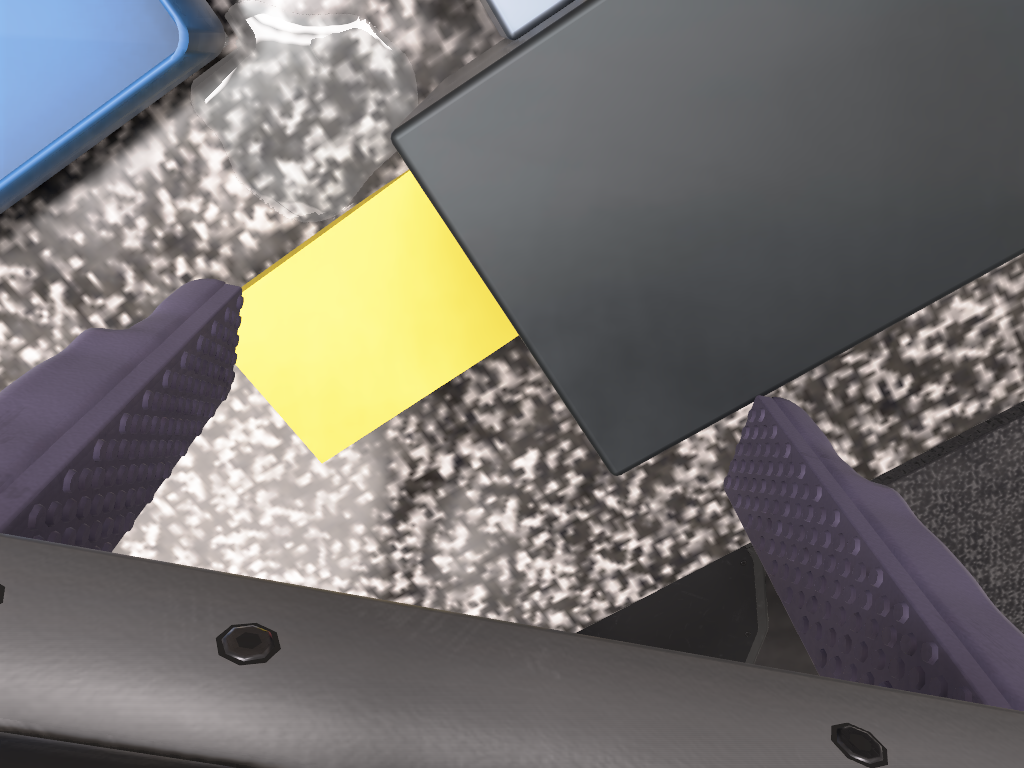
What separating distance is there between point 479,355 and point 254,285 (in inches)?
3.81

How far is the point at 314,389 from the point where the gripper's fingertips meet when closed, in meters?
0.199

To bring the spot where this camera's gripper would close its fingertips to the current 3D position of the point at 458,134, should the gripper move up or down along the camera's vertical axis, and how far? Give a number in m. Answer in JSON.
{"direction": "up", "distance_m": 0.050}

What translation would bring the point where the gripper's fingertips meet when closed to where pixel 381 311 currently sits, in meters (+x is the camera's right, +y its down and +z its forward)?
(-0.051, -0.032, 0.169)

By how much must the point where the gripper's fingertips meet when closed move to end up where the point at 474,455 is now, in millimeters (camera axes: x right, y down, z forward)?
(-15, 33, 229)

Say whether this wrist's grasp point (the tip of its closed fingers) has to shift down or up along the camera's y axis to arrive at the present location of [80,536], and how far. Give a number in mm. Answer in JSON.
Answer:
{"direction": "down", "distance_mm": 18}

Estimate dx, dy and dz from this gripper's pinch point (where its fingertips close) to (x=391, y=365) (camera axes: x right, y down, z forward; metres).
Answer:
(-0.048, -0.010, 0.178)

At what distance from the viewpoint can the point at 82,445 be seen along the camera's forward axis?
4.21 inches

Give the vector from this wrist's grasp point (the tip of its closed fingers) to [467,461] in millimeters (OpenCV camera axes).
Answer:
(-18, 36, 230)

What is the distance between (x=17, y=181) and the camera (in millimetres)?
318

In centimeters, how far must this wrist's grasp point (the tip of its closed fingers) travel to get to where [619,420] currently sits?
2.8

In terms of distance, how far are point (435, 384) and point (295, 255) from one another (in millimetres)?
79

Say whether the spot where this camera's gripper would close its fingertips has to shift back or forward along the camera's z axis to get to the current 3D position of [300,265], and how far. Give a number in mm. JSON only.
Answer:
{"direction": "forward", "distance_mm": 161}

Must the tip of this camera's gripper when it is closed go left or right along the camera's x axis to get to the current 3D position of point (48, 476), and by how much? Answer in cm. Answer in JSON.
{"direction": "left", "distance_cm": 5.0}

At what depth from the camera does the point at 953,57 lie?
162mm

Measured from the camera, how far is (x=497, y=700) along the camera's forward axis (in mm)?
66

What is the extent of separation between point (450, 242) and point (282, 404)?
102mm

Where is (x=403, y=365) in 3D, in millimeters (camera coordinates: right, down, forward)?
(-46, -8, 364)

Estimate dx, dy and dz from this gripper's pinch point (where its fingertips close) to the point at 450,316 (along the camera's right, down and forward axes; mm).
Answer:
(-22, -30, 171)

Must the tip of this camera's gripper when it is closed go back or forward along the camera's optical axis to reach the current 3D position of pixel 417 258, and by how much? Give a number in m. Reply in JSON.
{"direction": "forward", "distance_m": 0.161}
